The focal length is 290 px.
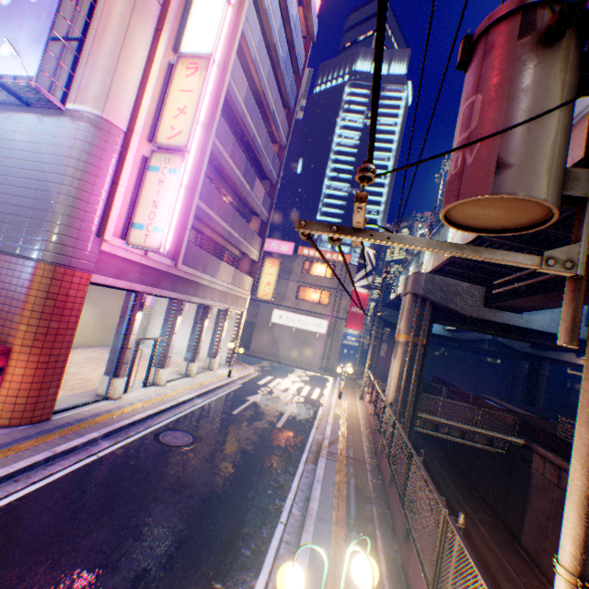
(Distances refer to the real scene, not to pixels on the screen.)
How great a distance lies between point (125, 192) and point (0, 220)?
3424 mm

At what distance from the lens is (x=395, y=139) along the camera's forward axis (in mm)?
61688

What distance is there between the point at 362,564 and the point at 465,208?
3650 millimetres

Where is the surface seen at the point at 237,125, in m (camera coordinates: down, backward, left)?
(-10.12, -17.64, 3.39)

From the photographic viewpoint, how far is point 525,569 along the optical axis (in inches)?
635

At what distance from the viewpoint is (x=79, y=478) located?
6.85m

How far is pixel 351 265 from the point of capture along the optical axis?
32000mm

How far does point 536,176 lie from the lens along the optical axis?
2.02 m

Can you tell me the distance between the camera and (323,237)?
6175cm

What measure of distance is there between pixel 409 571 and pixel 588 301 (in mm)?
12963

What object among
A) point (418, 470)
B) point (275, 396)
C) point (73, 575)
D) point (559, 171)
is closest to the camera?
point (559, 171)

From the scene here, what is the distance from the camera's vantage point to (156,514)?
625 centimetres

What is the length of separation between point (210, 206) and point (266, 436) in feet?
35.7

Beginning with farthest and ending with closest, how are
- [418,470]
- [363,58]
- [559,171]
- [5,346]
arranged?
1. [363,58]
2. [5,346]
3. [418,470]
4. [559,171]

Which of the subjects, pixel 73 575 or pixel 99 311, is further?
pixel 99 311

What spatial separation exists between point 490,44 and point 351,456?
11656 millimetres

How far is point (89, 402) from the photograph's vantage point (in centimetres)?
1035

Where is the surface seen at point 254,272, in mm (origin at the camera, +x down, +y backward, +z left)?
(-1694, -23062, 3135)

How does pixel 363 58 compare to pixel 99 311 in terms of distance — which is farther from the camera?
pixel 363 58

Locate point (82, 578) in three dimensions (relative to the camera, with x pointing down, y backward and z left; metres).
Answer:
(4.44, -4.61, 3.32)

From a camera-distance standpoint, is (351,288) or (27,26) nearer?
(27,26)

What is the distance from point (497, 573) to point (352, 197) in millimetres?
58108

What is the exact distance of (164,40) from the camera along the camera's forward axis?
31.7 feet
